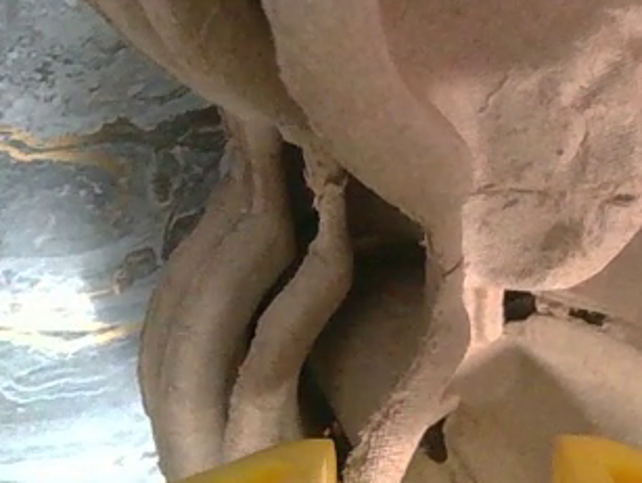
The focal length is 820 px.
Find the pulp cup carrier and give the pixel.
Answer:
(546, 90)

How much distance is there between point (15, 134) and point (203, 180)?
0.035 metres

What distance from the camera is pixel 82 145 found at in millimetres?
152

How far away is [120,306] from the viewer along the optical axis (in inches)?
6.72

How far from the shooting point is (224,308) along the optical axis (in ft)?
0.408

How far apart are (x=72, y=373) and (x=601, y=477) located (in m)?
0.123

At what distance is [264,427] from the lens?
120 millimetres

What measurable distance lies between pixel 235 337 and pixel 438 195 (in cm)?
4.9

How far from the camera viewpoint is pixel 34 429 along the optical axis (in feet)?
0.577

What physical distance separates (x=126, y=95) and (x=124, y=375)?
0.198 ft

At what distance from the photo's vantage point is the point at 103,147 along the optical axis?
0.154 metres

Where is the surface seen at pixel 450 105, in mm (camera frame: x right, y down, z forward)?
(14, -15, 88)

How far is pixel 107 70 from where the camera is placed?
0.148 metres

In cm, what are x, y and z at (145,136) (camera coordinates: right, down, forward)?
(-3.2, -2.0, 15.6)

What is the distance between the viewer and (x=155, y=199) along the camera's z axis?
0.163 meters
